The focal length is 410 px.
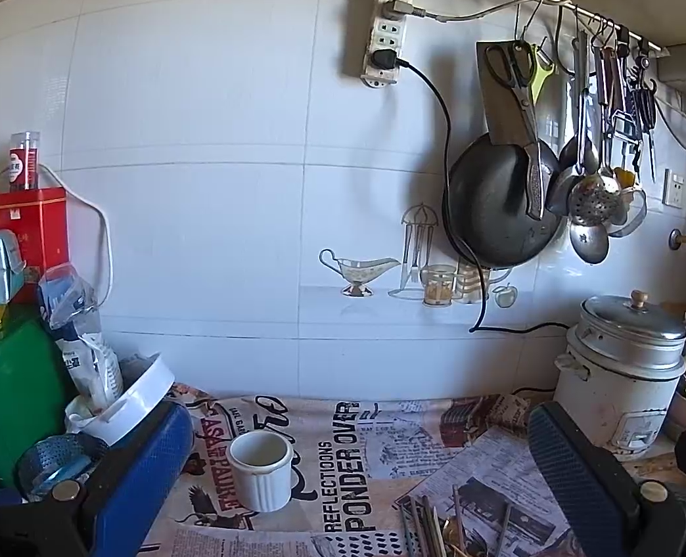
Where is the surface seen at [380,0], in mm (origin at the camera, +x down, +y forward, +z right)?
(-436, 521, 53)

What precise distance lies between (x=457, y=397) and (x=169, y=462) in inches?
29.34

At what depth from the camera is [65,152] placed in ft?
1.84

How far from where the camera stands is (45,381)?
0.48m

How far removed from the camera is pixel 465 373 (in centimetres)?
75.1

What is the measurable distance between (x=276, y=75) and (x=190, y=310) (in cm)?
41.6

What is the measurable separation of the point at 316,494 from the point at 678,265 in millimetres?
978

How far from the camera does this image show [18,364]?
0.42 m

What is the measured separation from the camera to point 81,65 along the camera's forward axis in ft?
1.72

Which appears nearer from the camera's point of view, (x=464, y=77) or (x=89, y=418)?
(x=89, y=418)

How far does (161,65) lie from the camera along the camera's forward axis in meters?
0.55

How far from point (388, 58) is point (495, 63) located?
0.17 metres

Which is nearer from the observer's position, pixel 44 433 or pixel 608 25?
pixel 44 433

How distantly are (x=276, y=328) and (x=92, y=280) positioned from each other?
0.35 m

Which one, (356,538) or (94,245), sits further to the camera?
(94,245)

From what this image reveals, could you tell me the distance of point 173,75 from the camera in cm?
55.7

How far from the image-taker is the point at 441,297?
70.5 centimetres

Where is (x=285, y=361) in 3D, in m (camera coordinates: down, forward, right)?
(0.147, 0.705, -0.103)

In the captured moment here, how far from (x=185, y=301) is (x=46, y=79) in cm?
50.4

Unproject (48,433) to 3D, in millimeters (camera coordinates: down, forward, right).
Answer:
(235, 468, -461)

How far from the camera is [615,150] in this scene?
59.5 cm
